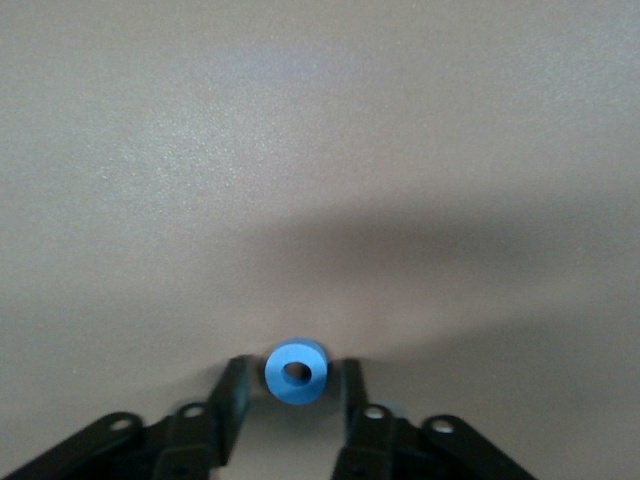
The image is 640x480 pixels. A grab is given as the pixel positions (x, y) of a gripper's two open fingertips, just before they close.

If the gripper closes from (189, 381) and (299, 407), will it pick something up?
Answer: No

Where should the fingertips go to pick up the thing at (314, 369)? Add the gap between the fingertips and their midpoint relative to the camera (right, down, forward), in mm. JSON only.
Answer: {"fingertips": [[241, 353], [353, 380]], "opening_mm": 47, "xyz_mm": [-10, 51, 157]}

